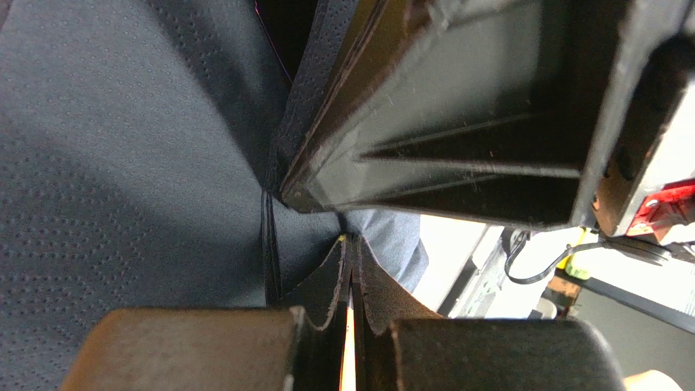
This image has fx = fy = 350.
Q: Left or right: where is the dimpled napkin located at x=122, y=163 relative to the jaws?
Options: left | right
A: left
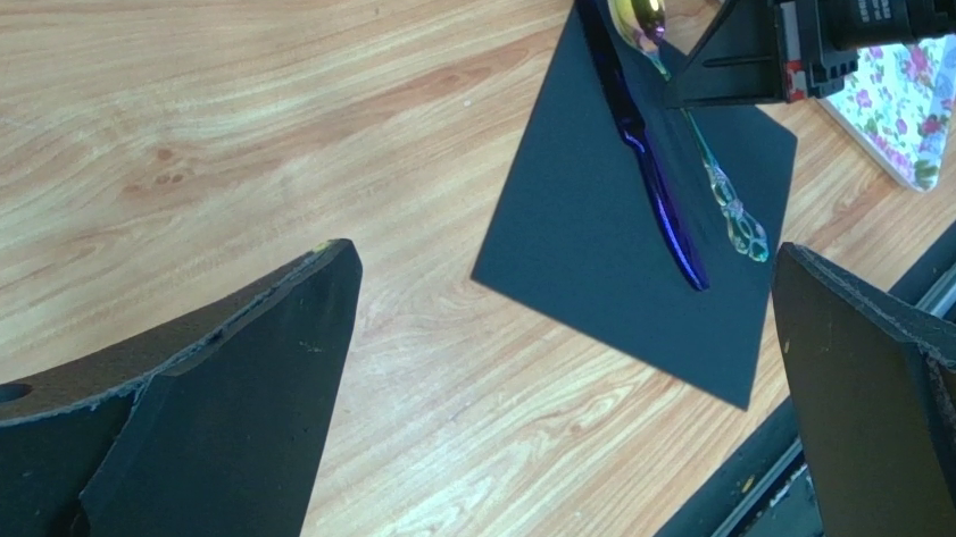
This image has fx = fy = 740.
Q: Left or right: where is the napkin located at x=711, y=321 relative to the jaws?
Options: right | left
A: right
